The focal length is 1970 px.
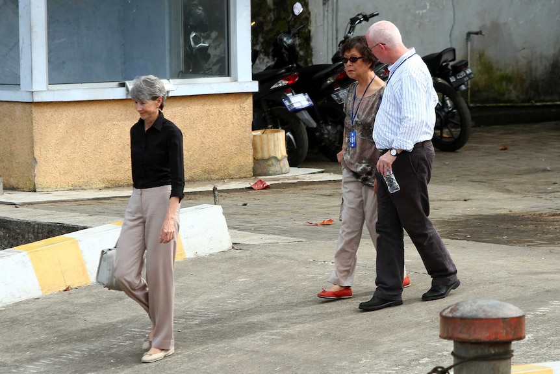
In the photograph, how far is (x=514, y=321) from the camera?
21.9 ft

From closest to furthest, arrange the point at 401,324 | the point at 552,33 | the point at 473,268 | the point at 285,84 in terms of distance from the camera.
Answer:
the point at 401,324
the point at 473,268
the point at 285,84
the point at 552,33

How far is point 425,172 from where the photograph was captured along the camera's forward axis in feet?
36.7

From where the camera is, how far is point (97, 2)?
2317 cm

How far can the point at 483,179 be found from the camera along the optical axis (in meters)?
23.3

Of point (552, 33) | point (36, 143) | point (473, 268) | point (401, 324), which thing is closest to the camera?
point (401, 324)

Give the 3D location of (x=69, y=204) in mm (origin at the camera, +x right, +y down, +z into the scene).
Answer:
(-2105, 175, 19672)

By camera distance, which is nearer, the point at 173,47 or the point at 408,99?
the point at 408,99

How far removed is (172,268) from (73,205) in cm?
938

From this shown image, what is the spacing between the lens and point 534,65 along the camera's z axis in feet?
119

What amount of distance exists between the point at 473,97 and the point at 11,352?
84.0ft

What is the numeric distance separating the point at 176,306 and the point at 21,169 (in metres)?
8.80

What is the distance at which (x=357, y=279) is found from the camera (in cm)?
1316

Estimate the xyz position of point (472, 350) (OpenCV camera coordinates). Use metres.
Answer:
(0.66, 0.56, 6.73)

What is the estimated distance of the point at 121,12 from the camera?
2366 centimetres

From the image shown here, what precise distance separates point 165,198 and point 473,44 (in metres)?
25.3

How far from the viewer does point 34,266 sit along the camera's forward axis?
1318 cm

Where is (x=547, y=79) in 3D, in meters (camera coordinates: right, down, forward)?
(4.96, -2.00, 36.53)

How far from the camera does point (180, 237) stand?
584 inches

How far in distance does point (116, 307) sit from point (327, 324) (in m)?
1.96

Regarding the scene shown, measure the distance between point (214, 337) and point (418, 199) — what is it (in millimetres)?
1397

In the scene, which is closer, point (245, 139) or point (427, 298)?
point (427, 298)

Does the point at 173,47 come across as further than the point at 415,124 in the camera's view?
Yes
